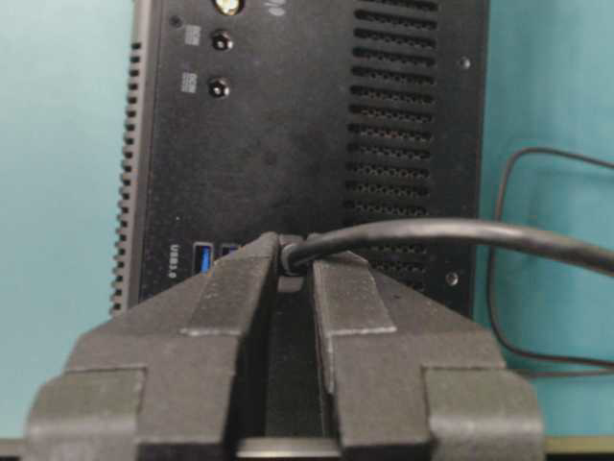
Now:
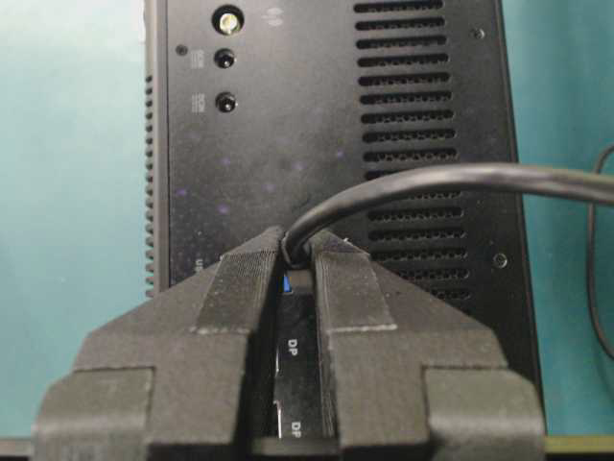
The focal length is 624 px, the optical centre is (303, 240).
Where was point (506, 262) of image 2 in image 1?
[456, 281]
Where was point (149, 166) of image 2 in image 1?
[128, 140]
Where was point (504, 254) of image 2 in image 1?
[455, 273]
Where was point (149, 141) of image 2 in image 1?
[130, 114]
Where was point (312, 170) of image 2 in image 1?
[295, 170]
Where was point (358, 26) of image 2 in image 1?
[355, 32]
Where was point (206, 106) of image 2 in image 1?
[197, 87]
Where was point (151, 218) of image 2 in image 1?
[126, 195]
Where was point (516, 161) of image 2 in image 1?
[477, 189]
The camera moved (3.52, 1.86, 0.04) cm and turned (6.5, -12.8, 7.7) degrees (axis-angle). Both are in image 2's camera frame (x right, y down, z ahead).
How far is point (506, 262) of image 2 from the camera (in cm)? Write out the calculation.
Same point in image 1: (456, 281)
Lens distortion: small
Without the rotation = (456, 281) rotated by (-6.5, 12.8, -7.7) degrees = (628, 327)
Shift in x = 628 − 506 = 122 px
Pixels from centre = 628 − 303 = 325 px
Depth = (focal length × move right − pixels from centre × move ahead) / shift = (624 × 3.52 − 325 × 0.04) / 122 = (2196.48 − 13) / 122 = 2183.48 / 122 = 17.9 cm
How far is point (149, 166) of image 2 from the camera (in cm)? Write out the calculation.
Same point in image 1: (128, 140)
Lens distortion: small
Without the rotation = (128, 140) rotated by (-6.5, 12.8, -7.7) degrees = (266, 228)
Shift in x = 266 − 149 = 117 px
Pixels from centre = 266 − 303 = -37 px
Depth = (focal length × move right − pixels from centre × move ahead) / shift = (624 × 3.52 − (-37) × 0.04) / 117 = (2196.48 − (-1.48)) / 117 = 2197.96 / 117 = 18.8 cm
